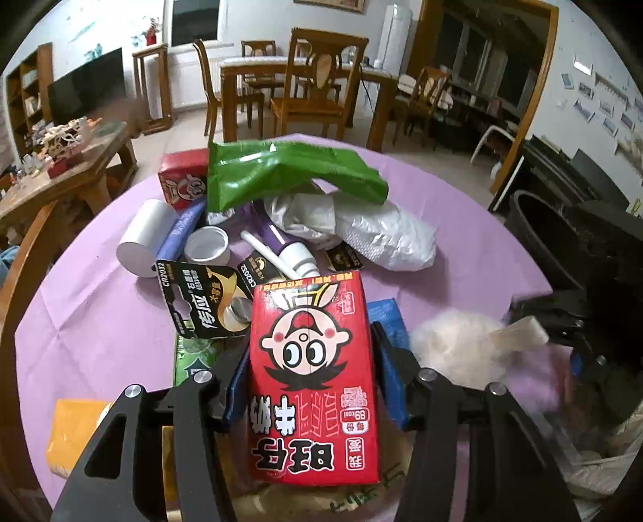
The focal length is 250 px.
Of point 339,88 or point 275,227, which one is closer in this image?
point 275,227

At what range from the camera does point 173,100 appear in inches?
91.01

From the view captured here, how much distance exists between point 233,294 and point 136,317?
0.083 metres

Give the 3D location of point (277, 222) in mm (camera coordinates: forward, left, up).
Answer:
(171, 27, 33)

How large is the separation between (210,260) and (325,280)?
8.9 cm

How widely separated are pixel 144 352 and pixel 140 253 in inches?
2.75

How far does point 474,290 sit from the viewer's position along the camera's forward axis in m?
0.197

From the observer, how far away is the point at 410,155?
2275 millimetres

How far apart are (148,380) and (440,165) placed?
9.348 feet

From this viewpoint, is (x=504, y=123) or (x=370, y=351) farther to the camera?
(x=504, y=123)

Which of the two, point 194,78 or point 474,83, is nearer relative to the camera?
point 194,78

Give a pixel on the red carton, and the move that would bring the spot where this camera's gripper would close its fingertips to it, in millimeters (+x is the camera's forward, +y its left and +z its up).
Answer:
[314, 385], offset (-50, 0, -6)

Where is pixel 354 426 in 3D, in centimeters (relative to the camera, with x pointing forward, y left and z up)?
(6.9, -1.3, -5.1)

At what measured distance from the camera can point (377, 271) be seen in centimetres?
19.9

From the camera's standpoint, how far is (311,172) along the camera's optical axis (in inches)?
6.55

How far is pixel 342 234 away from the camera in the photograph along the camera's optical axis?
18.3 cm

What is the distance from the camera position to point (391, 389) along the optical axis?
76mm

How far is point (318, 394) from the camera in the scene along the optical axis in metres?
0.078
